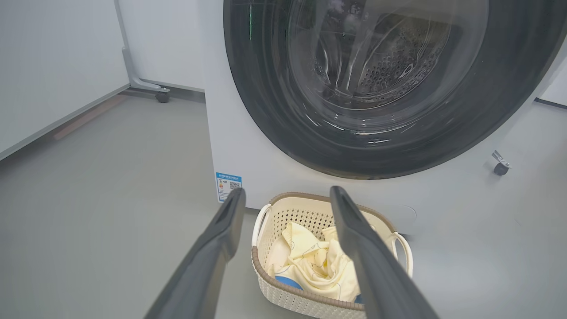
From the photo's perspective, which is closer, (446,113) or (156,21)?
(446,113)

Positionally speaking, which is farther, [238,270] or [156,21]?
[156,21]

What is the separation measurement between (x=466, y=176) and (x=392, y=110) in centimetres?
21.7

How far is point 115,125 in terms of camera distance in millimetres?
850

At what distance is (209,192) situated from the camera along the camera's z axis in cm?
63.5

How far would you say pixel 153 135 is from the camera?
821mm

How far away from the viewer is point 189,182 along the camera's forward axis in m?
0.655

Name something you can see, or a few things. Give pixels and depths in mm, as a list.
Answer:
- clothes (306, 262): 432 mm
- door (266, 111): 367 mm
- basket (287, 290): 322 mm

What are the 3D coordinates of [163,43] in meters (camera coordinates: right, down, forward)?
(-0.515, -0.476, 0.923)

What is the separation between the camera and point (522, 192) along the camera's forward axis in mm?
818

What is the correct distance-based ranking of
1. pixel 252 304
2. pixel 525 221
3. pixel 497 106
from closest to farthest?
1. pixel 497 106
2. pixel 252 304
3. pixel 525 221

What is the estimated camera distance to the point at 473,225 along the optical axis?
0.654 meters

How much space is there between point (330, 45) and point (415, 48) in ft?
0.451

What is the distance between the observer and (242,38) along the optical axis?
0.307 metres

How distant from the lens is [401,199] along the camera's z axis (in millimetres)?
497

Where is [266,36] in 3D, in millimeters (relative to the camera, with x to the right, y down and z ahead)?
(-24, -170, 315)

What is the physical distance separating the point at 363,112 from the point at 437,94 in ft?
0.392

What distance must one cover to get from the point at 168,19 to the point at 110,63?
0.304 m
